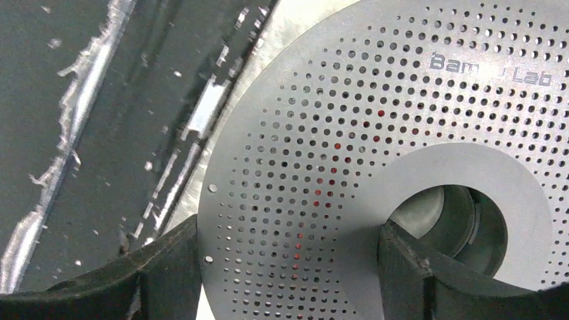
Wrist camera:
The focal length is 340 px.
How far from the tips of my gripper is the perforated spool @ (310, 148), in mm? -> 43
